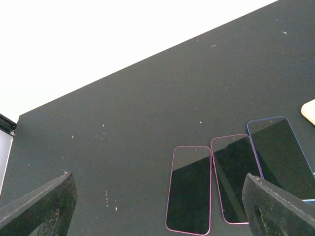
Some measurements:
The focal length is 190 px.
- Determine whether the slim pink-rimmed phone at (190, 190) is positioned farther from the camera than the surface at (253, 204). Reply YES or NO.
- YES
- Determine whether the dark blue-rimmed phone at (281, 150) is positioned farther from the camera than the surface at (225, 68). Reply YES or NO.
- NO
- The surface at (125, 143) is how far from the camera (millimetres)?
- 431 mm
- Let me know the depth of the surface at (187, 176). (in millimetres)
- 348 mm
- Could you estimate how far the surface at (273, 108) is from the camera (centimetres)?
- 37.6 cm
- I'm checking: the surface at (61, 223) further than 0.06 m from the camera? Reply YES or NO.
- YES
